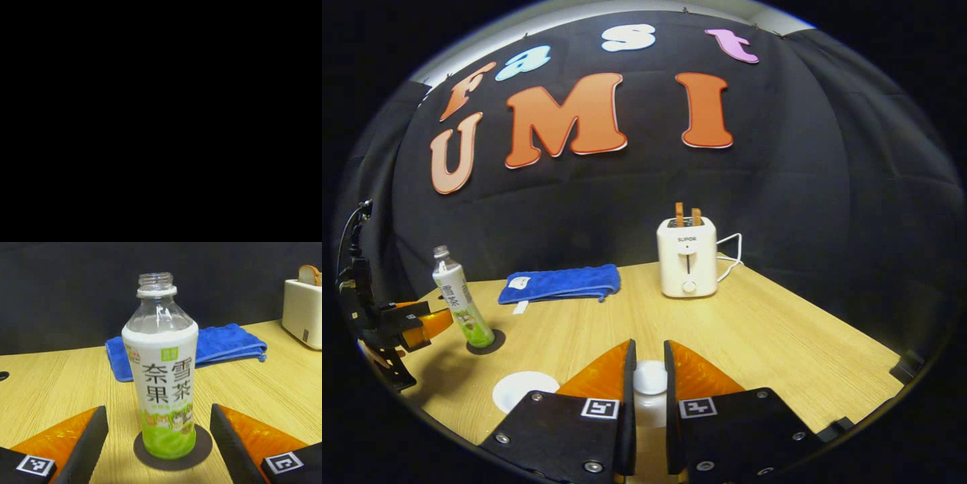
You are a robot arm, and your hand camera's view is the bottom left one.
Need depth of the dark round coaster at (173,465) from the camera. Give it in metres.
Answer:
It's roughly 0.227 metres from the lens.
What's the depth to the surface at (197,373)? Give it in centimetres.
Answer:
About 42.0 centimetres from the camera.
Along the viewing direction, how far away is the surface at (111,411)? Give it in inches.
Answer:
Around 13.2 inches.
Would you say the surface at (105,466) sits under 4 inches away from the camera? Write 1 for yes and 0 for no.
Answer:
0
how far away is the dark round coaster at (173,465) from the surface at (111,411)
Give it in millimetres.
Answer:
About 152 millimetres apart.
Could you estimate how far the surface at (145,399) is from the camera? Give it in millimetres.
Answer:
Roughly 185 millimetres from the viewpoint.
